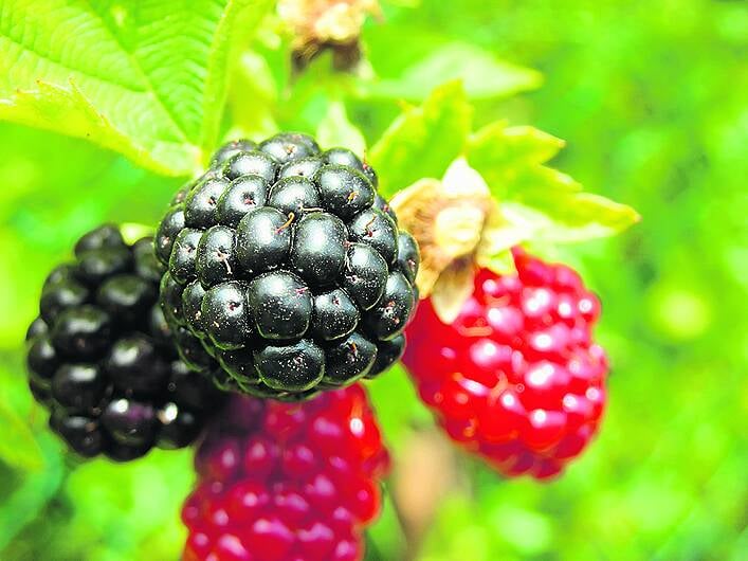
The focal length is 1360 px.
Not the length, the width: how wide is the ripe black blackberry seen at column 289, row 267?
1.9 centimeters
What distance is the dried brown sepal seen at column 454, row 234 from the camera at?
11.1 centimeters
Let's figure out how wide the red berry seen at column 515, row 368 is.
1.7 centimeters
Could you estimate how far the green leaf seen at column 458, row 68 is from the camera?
13.9 centimeters
